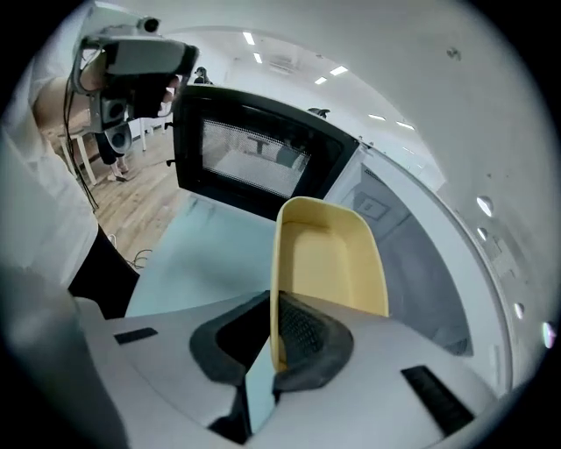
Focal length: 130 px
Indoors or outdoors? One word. Indoors
Give me the depth of the open door located at (255, 159). (Unit: inches) Leave out the unit. 9.9
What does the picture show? A gripper holds a yellow plastic container in front of what looks like a microwave with its door open, while a person at the left holds another gripper device.
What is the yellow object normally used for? Holding or storing things
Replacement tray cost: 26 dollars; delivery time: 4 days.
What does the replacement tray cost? The replacement tray costs 26 dollars.
From the camera, how far is the surface at (241, 140)? (Unit: inches) Leave out the unit. 8.9
